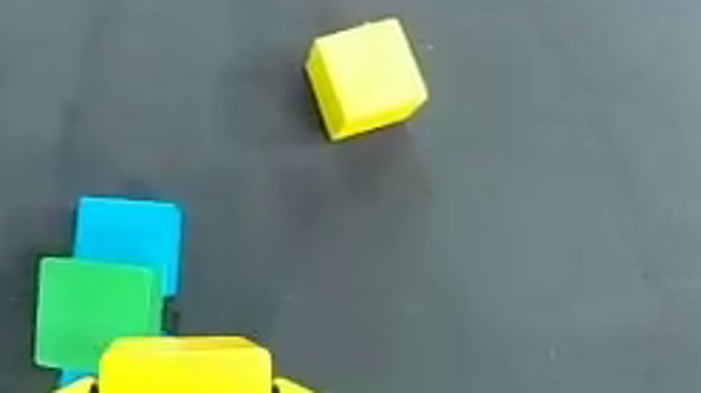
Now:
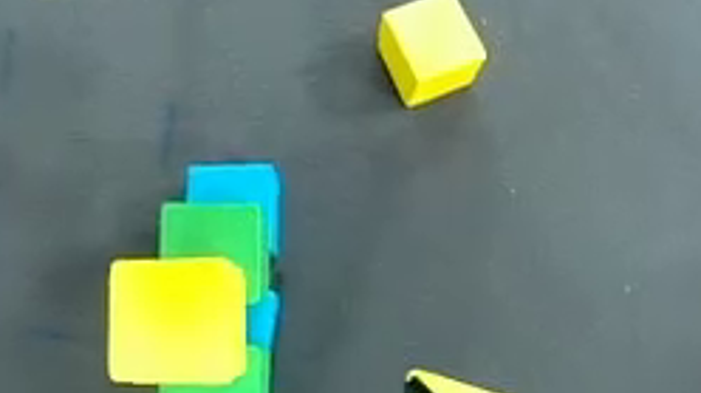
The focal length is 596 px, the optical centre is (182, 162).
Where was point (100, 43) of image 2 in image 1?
[3, 34]
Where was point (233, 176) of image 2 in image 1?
[129, 212]
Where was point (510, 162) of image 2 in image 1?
[439, 205]
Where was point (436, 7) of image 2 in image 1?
[377, 36]
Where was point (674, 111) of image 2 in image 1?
[623, 162]
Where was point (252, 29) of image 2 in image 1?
[170, 32]
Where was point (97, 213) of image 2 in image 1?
out of view
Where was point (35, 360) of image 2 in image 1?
out of view
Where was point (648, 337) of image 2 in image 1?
out of view
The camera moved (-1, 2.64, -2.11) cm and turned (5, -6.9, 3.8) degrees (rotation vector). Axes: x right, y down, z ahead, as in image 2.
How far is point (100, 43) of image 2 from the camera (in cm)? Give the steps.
In image 1: (3, 34)
Lens distortion: too large to triangulate
Depth by eye ≈ 26.7 cm
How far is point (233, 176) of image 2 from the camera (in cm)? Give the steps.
In image 1: (129, 212)
Lens distortion: small
Corrected for the turn = (129, 212) rotated by (-5, 6.9, -3.8) degrees = (206, 266)
Parallax in y = 266 - 176 = 90 px
Pixels from centre = 266 - 162 = 104 px
Depth = (focal length * move down - pixels from centre * move ahead) / parallax = (596 * 2.64 - 104 * (-2.11)) / 90 = (1573.44 - (-219.44)) / 90 = 1792.88 / 90 = 19.9 cm
